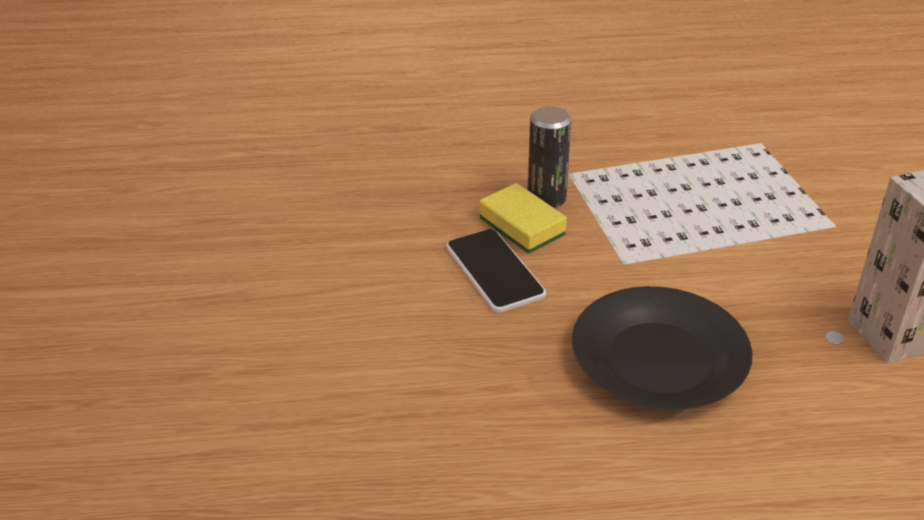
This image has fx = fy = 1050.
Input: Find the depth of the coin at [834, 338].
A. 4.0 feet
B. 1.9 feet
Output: A
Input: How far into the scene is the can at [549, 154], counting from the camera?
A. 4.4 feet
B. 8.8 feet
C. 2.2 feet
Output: A
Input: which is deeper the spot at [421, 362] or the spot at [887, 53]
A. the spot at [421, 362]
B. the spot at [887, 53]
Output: B
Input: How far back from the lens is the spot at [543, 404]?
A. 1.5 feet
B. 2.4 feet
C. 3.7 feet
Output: C
